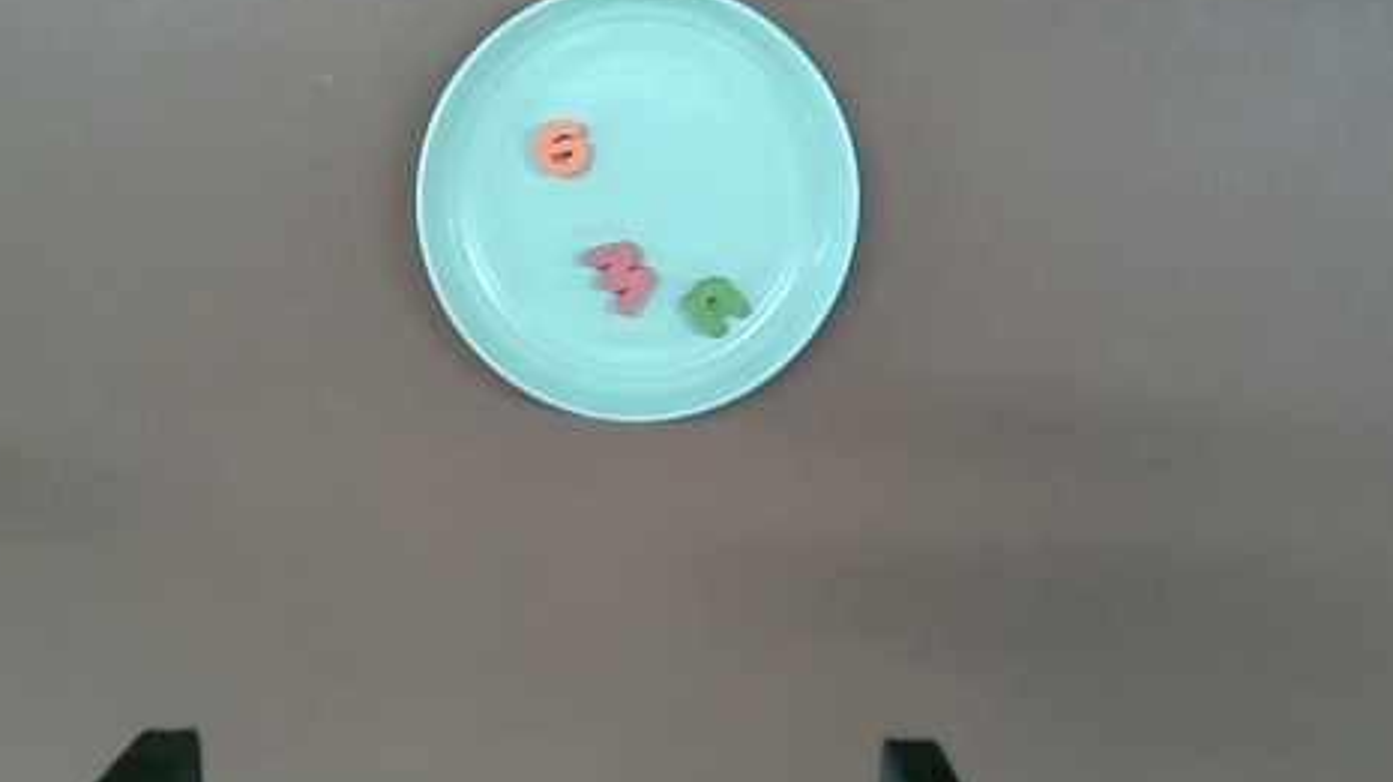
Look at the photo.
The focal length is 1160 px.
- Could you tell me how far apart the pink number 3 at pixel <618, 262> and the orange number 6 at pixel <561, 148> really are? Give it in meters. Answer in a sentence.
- As the crow flies, the pink number 3 at pixel <618, 262> to the orange number 6 at pixel <561, 148> is 0.059 m.
